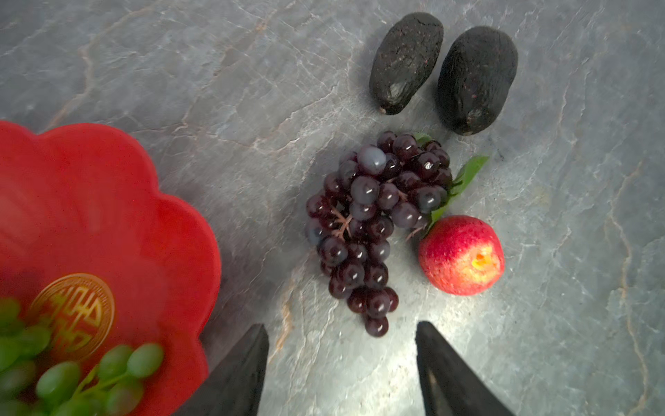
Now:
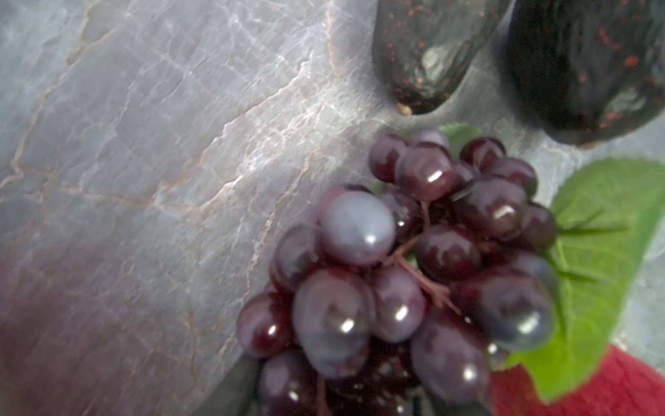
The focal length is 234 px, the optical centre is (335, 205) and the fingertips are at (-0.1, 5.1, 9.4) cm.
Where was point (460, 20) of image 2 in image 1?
[405, 74]
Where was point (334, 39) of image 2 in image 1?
[350, 77]
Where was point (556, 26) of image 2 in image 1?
[450, 80]
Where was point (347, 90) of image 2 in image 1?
[355, 102]
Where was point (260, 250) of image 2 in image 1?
[306, 174]
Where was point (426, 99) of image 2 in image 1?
[392, 105]
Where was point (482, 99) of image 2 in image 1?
[425, 113]
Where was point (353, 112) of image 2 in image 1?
[358, 113]
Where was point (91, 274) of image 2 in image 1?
[219, 177]
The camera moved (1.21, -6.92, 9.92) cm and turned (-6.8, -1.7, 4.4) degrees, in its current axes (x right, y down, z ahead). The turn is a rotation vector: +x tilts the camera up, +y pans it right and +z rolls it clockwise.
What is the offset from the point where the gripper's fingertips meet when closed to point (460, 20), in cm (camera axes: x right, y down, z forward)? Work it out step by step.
Match in image 1: (405, 74)
Lens distortion: small
With the camera's turn undone = (405, 74) rotated by (6.8, 1.7, -4.4) degrees = (406, 27)
Disparity in x = 406 − 460 = -54 px
Pixels from centre = 406 − 335 = 71 px
Depth = (focal length × move right − pixels from centre × move ahead) ÷ disparity = (234 × 1.21 − 71 × 9.92) ÷ (-54) = (283.14 − 704.32) ÷ (-54) = -421.18 ÷ (-54) = 7.8 cm
Right of the camera ≈ 4.1 cm
Down from the camera ≈ -5.8 cm
Offset = (right, down, depth) − fingertips = (4.1, -5.8, 7.8) − (-0.1, 5.1, 9.4) = (4.2, -10.9, -1.6) cm
Between the fingers? no
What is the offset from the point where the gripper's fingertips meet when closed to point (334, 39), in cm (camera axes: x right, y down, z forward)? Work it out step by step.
Match in image 1: (350, 77)
Lens distortion: small
With the camera's turn undone = (350, 77) rotated by (6.8, 1.7, -4.4) degrees = (347, 37)
Disparity in x = 347 − 334 = 13 px
Pixels from centre = 347 − 335 = 12 px
Depth = (focal length × move right − pixels from centre × move ahead) ÷ disparity = (234 × 1.21 − 12 × 9.92) ÷ 13 = (283.14 − 119.04) ÷ 13 = 164.1 ÷ 13 = 12.6 cm
Right of the camera ≈ -0.1 cm
Down from the camera ≈ -8.3 cm
Offset = (right, down, depth) − fingertips = (-0.1, -8.3, 12.6) − (-0.1, 5.1, 9.4) = (0.0, -13.4, 3.2) cm
Between the fingers? no
